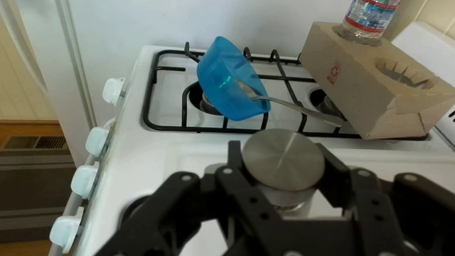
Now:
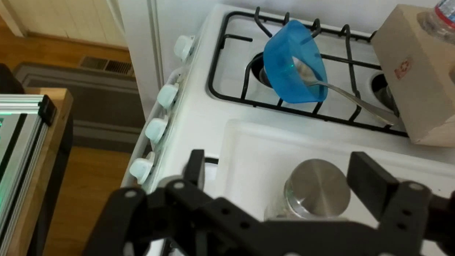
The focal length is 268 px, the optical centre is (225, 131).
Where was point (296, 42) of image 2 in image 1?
[229, 63]
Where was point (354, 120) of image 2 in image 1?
[303, 130]
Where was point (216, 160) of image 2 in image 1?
hidden
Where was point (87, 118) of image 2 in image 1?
[14, 205]
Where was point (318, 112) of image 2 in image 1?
[266, 128]
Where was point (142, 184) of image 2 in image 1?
[68, 253]
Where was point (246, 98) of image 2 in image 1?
[188, 125]
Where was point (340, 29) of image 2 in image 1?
[269, 56]
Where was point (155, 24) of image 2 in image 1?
[81, 78]
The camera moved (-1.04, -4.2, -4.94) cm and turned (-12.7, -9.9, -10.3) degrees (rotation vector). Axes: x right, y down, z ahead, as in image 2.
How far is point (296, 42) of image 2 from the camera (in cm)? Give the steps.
Match in image 1: (229, 63)
Lens distortion: small
Without the rotation = (229, 63) rotated by (12.7, 9.9, 10.3) degrees = (298, -1)
Parallax in y = -1 − 42 = -43 px
Pixels from centre = -1 − 131 = -132 px
Depth = (focal length × move down − pixels from centre × move ahead) / parallax = (268 × (-4.2) − (-132) × (-4.94)) / (-43) = (-1125.6 − 652.08) / (-43) = -1777.68 / (-43) = 41.3 cm
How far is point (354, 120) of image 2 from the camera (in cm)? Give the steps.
Match in image 1: (303, 130)
Lens distortion: small
Without the rotation = (303, 130) rotated by (12.7, 9.9, 10.3) degrees = (363, 87)
Parallax in y = 87 − 120 = -33 px
Pixels from centre = 87 − 131 = -44 px
Depth = (focal length × move down − pixels from centre × move ahead) / parallax = (268 × (-4.2) − (-44) × (-4.94)) / (-33) = (-1125.6 − 217.36) / (-33) = -1342.96 / (-33) = 40.7 cm
